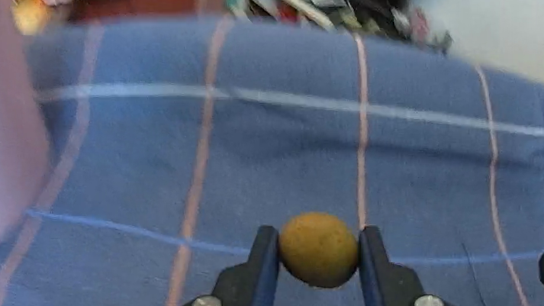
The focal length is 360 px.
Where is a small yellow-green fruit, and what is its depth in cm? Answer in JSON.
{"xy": [316, 244], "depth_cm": 10.9}
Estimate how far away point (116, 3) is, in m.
2.38
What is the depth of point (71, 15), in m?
1.19
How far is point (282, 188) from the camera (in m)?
0.19
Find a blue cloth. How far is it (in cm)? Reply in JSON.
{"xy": [202, 132], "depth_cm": 19.9}
